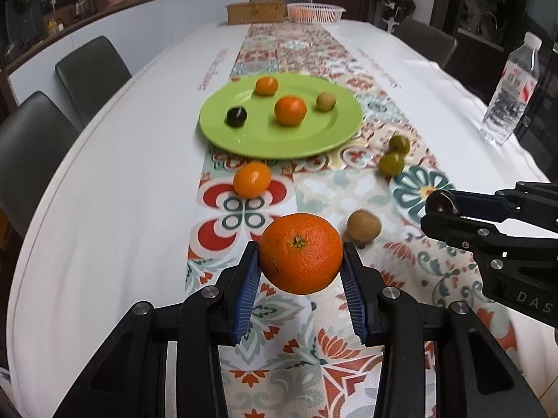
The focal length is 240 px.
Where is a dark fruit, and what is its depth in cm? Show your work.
Pixel: (235, 117)
Opposite edges: (231, 127), (240, 105)
Size in pixels = sqrt((240 - 231)**2 + (127 - 105)**2) = 24 px
Physical size ~ 3.0 cm
Distance from the camera = focal length * physical size / size in pixels = 240 * 3.0 / 24 = 30.0 cm
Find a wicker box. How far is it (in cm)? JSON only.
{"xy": [254, 11], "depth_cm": 80.9}
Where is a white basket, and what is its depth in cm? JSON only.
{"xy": [315, 13], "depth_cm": 81.5}
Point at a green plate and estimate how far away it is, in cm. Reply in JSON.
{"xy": [322, 140], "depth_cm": 26.5}
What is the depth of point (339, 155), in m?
0.273
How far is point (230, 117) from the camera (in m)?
0.283
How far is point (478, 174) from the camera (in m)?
0.269
